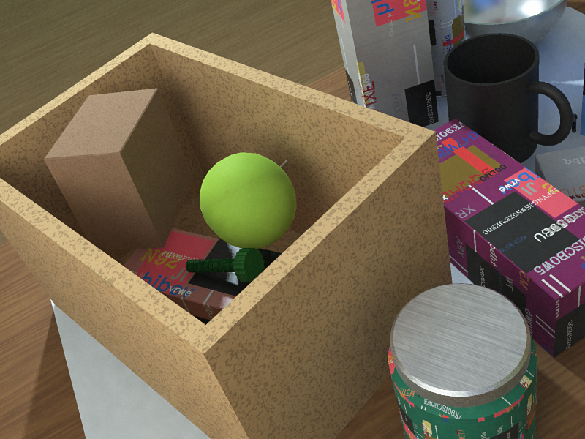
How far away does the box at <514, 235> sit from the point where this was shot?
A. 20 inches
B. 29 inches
A
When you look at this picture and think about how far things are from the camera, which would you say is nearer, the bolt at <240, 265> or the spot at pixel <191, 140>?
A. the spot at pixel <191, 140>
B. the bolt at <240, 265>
B
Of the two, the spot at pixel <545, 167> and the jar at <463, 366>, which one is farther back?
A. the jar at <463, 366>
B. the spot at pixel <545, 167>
B
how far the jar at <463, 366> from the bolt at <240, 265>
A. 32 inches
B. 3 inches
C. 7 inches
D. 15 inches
C
